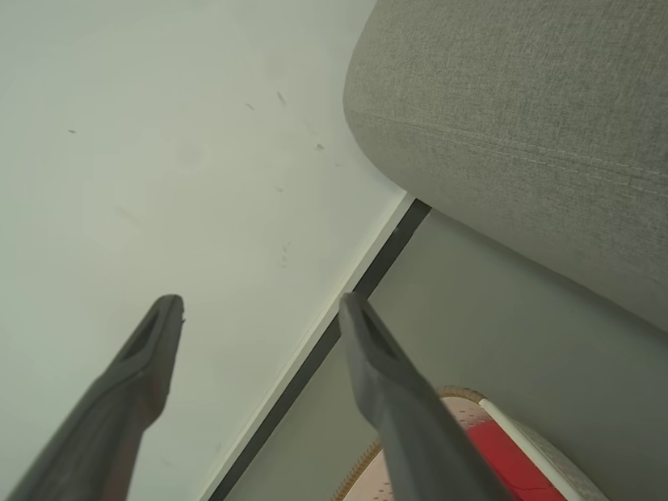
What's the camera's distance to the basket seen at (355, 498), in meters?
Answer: 0.474 m
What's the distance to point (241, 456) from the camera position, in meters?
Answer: 0.853 m
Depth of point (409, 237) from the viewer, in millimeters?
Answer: 757 mm
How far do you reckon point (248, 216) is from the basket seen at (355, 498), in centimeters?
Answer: 44.5 cm
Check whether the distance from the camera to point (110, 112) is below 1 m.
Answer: yes
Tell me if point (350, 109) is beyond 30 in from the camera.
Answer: no
